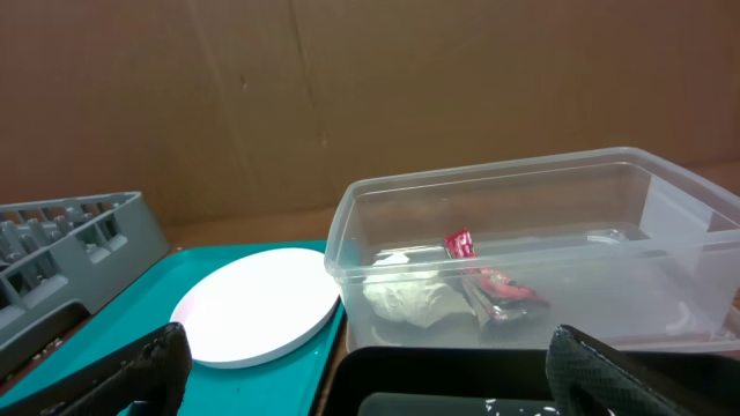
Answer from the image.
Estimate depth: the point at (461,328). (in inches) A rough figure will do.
approx. 12 inches
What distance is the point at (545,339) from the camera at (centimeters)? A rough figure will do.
approx. 30 centimeters
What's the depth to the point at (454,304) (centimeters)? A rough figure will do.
approx. 29 centimeters
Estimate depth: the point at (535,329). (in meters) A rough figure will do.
approx. 0.29 meters
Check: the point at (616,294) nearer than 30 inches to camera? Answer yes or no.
yes
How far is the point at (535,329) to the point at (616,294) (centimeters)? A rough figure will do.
approx. 6 centimeters
